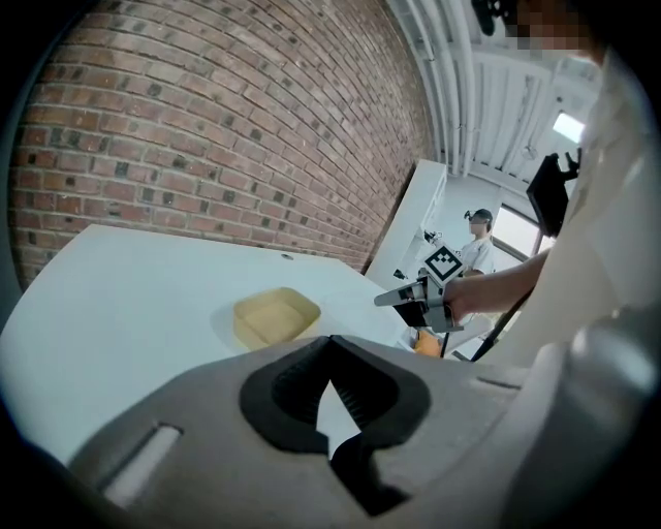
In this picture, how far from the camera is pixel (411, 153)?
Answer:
Approximately 122.1 cm
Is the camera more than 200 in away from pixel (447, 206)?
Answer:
Nope
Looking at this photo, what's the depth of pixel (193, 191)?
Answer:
Approximately 37.7 cm
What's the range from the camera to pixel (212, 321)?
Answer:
Approximately 22.4 cm
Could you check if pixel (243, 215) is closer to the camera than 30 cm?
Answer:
Nope
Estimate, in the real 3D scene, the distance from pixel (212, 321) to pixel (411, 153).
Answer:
Approximately 181.9 cm
